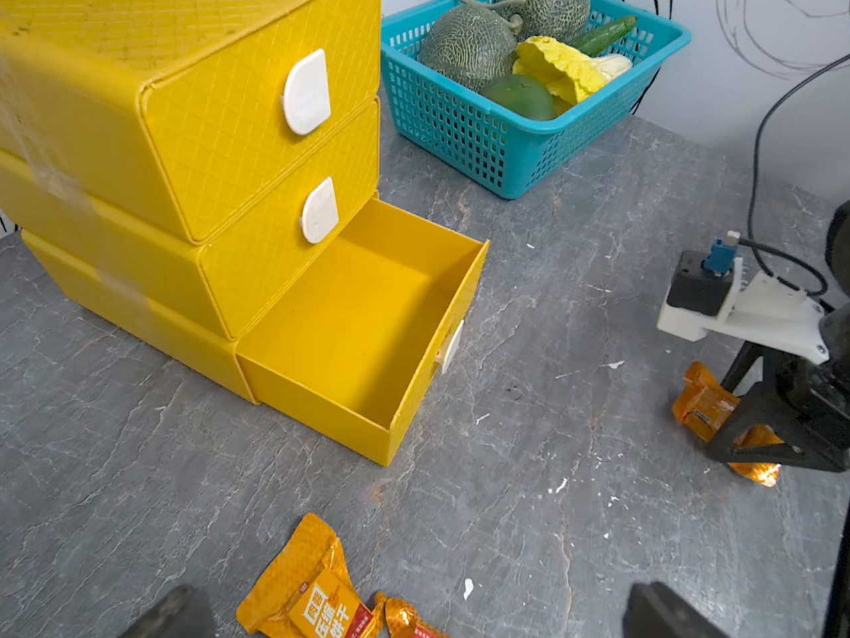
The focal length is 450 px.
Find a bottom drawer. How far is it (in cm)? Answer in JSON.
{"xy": [342, 356], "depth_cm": 37.4}
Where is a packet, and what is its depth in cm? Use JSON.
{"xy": [302, 606], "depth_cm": 25.8}
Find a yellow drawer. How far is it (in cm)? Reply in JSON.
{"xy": [111, 59], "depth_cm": 18.0}
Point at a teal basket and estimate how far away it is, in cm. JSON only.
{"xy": [507, 148], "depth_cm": 45.0}
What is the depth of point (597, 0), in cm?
61.1
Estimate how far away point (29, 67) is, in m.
0.182
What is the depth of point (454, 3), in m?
0.565
